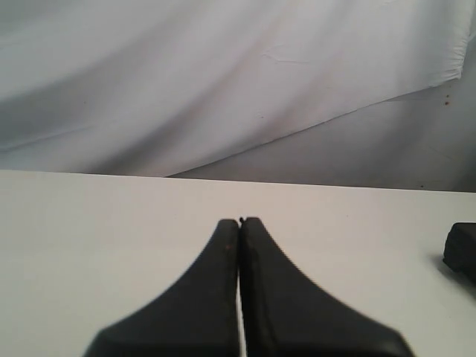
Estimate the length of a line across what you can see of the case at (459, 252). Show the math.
Actual size ≈ 6.7 cm
Opposite edges: (459, 222), (459, 273)
Apparent size = 273 - 222 = 51 px
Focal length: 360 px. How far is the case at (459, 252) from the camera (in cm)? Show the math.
Depth = focal length × actual size / apparent size = 360 × 6.7 / 51 = 47.3 cm
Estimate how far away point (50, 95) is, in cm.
76.2
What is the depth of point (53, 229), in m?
0.55
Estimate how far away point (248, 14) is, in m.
0.75
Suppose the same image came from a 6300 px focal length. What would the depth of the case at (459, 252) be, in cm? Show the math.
Depth = focal length × actual size / apparent size = 6300 × 6.7 / 51 = 827.6 cm
